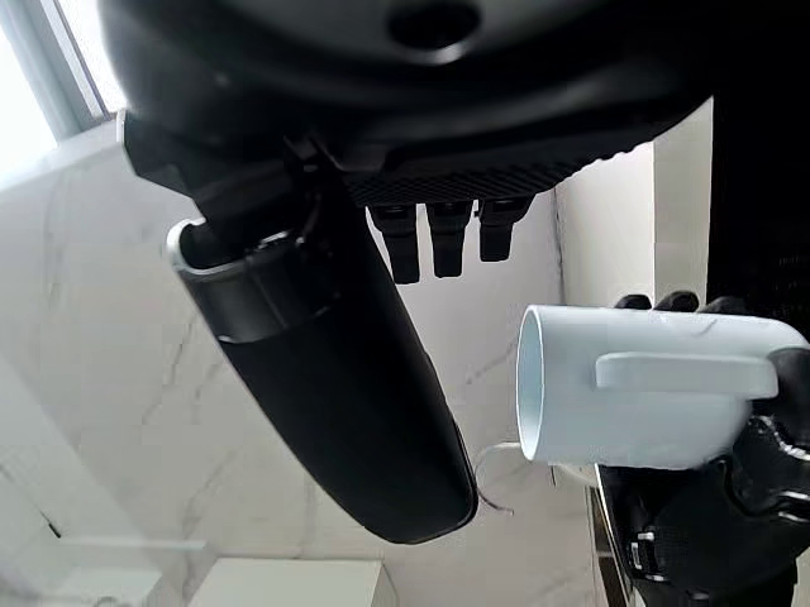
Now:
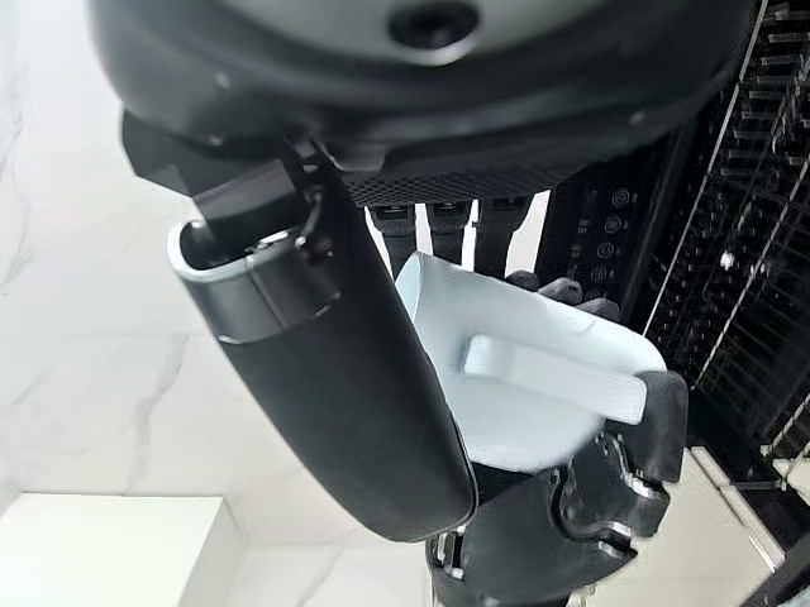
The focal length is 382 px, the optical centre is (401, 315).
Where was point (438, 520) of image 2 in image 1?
on the gripper
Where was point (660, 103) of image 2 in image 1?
on the gripper
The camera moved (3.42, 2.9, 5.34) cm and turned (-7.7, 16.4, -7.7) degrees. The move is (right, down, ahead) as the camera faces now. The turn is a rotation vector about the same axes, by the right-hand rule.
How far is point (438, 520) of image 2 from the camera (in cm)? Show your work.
In image 1: it moves with the camera, so can't triangulate
Depth: about 8.5 cm
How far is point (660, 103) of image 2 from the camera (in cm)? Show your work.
In image 1: it moves with the camera, so can't triangulate
Depth: about 4.8 cm
